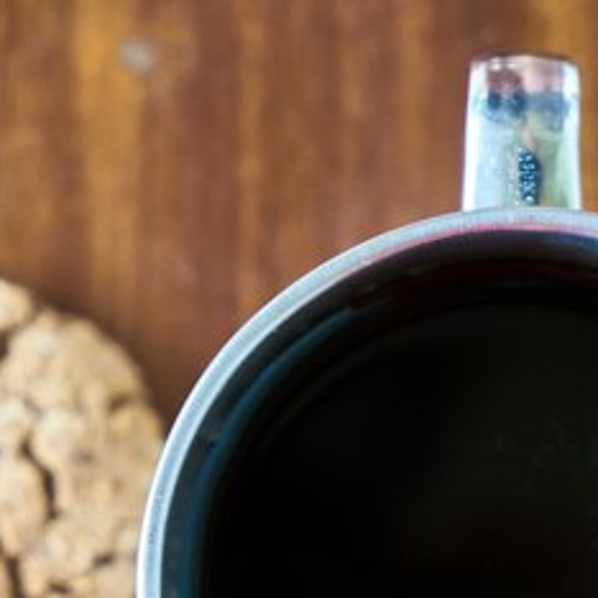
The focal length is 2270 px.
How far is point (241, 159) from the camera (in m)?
0.303
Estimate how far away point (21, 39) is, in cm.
30.6
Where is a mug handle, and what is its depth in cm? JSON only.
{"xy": [522, 134], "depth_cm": 25.2}
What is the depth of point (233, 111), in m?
0.303
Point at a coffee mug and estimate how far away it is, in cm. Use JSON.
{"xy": [514, 571], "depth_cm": 26.8}
